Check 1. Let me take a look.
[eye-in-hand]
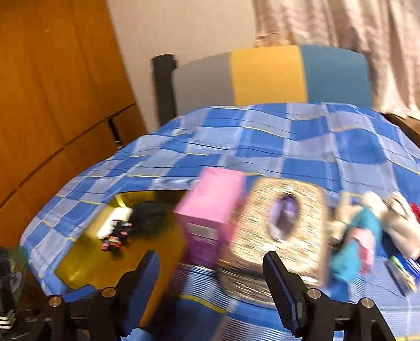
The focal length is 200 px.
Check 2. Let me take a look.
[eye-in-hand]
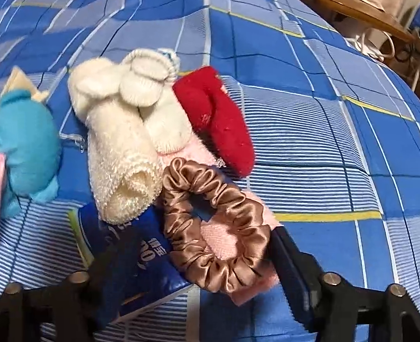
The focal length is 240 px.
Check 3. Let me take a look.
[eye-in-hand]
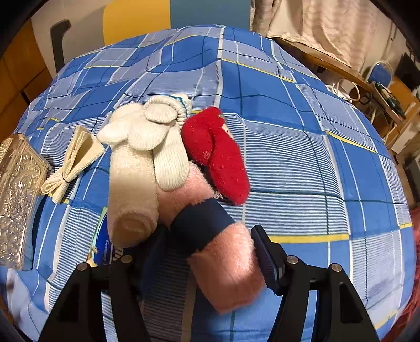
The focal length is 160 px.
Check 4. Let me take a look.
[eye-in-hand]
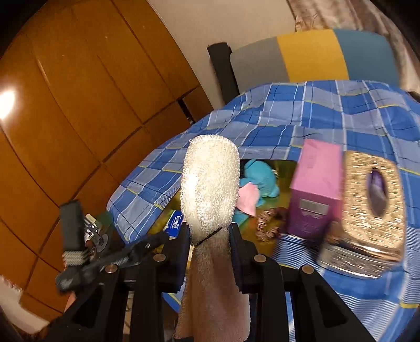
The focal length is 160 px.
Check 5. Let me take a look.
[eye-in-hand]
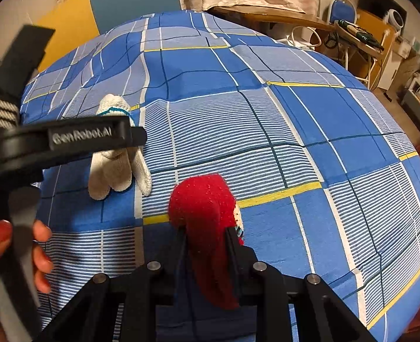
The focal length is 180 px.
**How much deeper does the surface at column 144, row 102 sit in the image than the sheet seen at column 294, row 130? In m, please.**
Depth difference is 0.046 meters.

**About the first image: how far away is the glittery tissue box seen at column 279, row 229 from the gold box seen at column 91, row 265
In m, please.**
Roughly 0.399 meters.

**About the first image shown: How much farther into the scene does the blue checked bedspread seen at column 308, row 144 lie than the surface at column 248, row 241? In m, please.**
Something like 0.417 meters.

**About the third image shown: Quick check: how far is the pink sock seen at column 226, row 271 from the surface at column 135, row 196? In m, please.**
About 0.071 meters, straight-line.

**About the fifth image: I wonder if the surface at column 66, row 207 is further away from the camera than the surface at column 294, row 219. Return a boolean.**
true

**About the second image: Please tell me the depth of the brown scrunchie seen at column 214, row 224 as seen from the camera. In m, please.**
The brown scrunchie seen at column 214, row 224 sits about 0.129 meters away.

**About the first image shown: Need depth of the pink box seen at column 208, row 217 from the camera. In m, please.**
Close to 0.212 meters.

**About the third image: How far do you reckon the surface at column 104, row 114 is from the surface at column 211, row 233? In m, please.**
I'd say 0.270 meters.

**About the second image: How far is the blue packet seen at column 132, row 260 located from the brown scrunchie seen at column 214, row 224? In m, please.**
About 0.050 meters.

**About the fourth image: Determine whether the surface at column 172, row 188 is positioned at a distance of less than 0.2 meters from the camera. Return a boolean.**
false

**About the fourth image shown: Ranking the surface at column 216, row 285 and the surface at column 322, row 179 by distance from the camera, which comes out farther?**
The surface at column 322, row 179 is further away.

